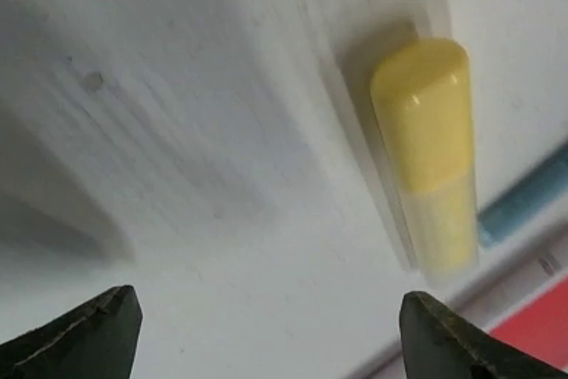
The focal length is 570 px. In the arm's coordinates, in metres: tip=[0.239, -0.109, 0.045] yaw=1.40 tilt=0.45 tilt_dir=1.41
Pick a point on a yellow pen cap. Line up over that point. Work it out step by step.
Yellow pen cap: at (423, 111)
Spot straight below the gripper: (230, 228)
Error right in the image: about 0.042 m
Error up in the image: about 0.043 m
Image right, in the arm's axes = (cos(yaw), sin(yaw)) = (cos(1.40), sin(1.40)) = (0.170, 0.985)
Image up, in the arm's axes = (-sin(yaw), cos(yaw)) = (-0.985, 0.170)
Move = error right * image right + error up * image up = 0.042 * (0.170, 0.985) + 0.043 * (-0.985, 0.170) = (-0.035, 0.049) m
Target = tip + move = (0.239, -0.109) + (-0.035, 0.049) = (0.204, -0.060) m
Length of the move = sqrt((-0.035)^2 + 0.049^2) = 0.060 m
Lined up before moving (within 0.02 m)? 0.060 >= 0.02, so no
